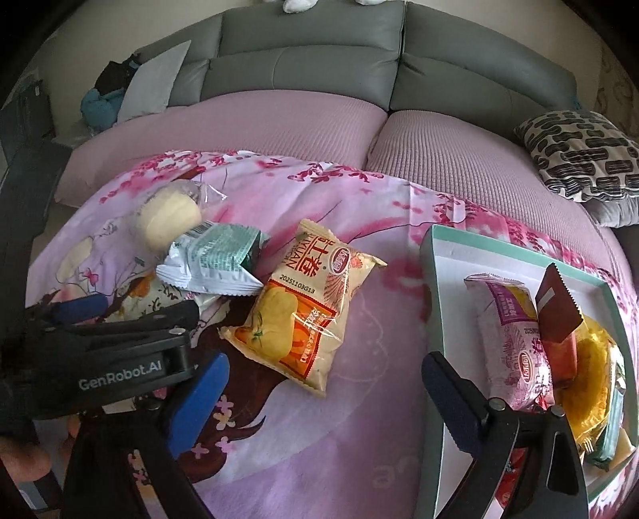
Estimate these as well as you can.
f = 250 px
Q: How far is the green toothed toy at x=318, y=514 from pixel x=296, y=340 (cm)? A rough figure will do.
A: Green toothed toy not found.
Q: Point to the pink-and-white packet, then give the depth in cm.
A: x=507, y=339, 11 centimetres
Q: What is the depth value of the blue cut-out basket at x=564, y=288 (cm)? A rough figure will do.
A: No blue cut-out basket in this image.
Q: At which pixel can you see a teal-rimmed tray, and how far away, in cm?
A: x=433, y=304, 14 centimetres
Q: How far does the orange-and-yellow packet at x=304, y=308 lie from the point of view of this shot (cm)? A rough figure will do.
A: 13 centimetres.
